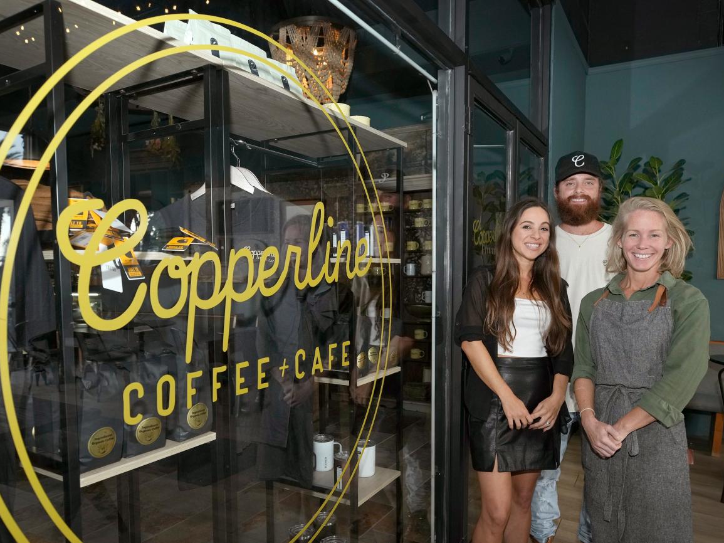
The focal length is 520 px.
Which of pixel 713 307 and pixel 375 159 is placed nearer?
pixel 375 159

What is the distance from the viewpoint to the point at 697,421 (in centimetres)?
455

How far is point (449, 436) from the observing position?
7.41 ft

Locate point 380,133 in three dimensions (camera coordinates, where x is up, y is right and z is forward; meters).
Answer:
(0.49, 0.06, 1.84)

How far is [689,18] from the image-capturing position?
4.81 m

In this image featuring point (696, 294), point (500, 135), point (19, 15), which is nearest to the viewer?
point (19, 15)

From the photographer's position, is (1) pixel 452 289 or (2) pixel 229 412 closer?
(2) pixel 229 412

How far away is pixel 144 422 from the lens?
3.48 ft

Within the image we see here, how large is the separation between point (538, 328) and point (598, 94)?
4.09 metres

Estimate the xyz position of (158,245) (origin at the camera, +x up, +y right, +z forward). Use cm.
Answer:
(5, -40, 104)

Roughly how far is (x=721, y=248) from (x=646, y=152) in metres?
1.10

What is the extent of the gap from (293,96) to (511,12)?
225 cm

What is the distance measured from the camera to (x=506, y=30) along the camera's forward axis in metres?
2.98

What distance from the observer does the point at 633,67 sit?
4969 mm

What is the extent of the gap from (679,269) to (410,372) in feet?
3.42

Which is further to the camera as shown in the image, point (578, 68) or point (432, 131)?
point (578, 68)

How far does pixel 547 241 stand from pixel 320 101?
103 centimetres

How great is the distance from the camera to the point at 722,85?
4.57 metres

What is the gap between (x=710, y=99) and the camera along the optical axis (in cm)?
461

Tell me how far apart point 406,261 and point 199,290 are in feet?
3.48

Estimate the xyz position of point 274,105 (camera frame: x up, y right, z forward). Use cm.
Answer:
(44, -23, 138)

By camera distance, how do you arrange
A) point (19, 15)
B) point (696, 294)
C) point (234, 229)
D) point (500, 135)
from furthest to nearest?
point (500, 135) > point (696, 294) > point (234, 229) > point (19, 15)

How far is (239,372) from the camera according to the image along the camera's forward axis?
1.25 metres
